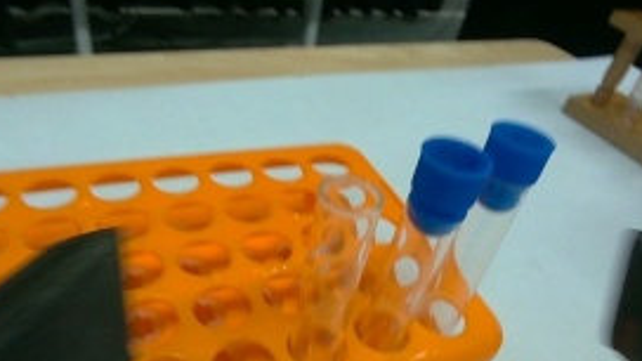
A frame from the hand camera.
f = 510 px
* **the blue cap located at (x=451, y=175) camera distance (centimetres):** 11.0
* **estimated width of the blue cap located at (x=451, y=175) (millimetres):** 14
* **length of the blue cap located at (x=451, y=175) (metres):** 0.022
